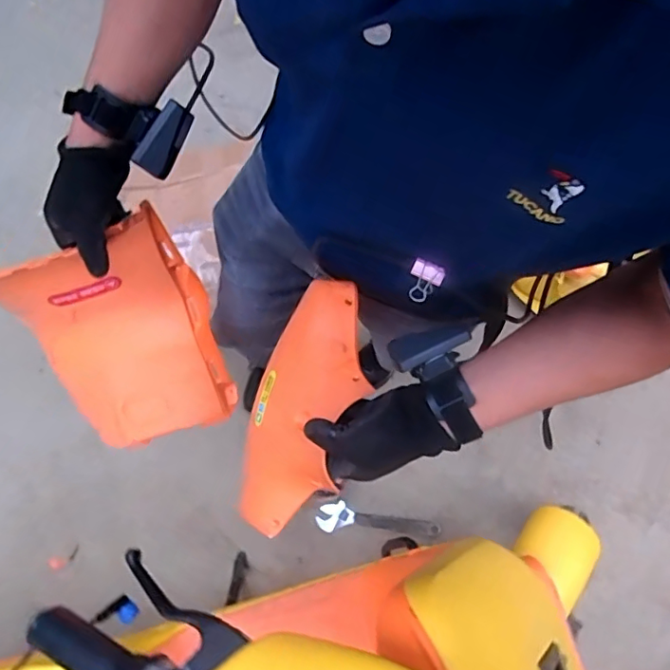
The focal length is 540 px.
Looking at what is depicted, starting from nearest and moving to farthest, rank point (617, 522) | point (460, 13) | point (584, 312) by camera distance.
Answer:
point (460, 13), point (584, 312), point (617, 522)

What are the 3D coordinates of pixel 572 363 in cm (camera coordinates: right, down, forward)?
(17.6, 2.1, 39.8)

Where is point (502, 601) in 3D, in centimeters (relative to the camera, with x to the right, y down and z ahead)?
(19.7, 31.3, 63.4)

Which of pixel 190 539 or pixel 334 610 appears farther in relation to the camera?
pixel 190 539

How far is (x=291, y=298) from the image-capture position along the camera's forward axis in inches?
29.43

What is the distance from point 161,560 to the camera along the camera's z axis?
129.1cm

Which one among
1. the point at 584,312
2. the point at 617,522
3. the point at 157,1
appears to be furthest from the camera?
the point at 617,522

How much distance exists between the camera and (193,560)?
1305mm

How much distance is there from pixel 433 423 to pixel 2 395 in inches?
55.50

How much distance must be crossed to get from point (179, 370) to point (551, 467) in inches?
40.89

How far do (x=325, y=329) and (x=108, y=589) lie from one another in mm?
1049

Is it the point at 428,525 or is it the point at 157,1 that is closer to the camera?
the point at 157,1

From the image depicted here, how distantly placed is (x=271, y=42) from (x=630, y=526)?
4.687 feet

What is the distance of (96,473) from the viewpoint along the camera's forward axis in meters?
1.41

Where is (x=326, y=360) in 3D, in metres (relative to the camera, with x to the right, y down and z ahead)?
(-0.009, 0.027, 0.571)

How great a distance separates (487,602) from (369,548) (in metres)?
0.77

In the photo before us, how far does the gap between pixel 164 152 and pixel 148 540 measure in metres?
1.09

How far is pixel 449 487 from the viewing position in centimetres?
138.3

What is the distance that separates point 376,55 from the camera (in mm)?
239

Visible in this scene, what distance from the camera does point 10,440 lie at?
4.693 feet

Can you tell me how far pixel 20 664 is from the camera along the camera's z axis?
29.60 inches

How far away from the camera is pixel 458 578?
0.59 m

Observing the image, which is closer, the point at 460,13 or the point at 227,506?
the point at 460,13
